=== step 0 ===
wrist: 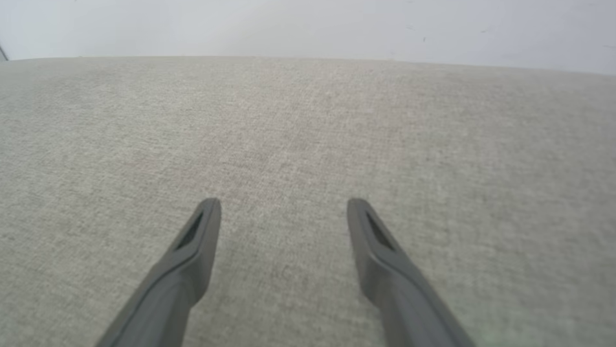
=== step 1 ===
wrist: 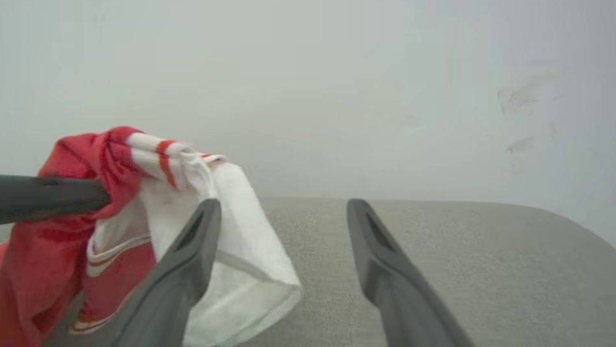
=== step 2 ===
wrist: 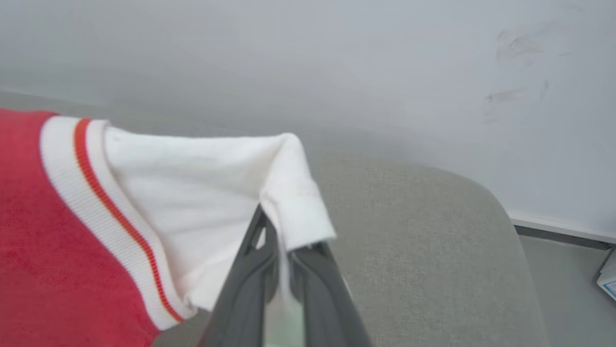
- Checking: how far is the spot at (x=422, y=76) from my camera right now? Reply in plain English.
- The picture puts the spot at (x=422, y=76) at a depth of 51.4 cm.
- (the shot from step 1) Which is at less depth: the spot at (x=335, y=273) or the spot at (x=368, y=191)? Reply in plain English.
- In the comparison between the spot at (x=335, y=273) and the spot at (x=368, y=191), the closer to the camera is the spot at (x=335, y=273).
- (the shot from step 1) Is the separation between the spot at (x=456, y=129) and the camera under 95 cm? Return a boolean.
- True
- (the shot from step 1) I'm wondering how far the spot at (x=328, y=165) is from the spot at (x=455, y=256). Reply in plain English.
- Going straight from the spot at (x=455, y=256) to the spot at (x=328, y=165) covers 33.9 cm.
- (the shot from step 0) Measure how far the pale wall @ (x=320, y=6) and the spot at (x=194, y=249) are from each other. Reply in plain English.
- Taking depth into account, the pale wall @ (x=320, y=6) and the spot at (x=194, y=249) are 45.8 cm apart.
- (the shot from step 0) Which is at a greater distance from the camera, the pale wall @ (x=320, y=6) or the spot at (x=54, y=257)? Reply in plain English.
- Between the pale wall @ (x=320, y=6) and the spot at (x=54, y=257), the one lying at greater depth is the pale wall @ (x=320, y=6).
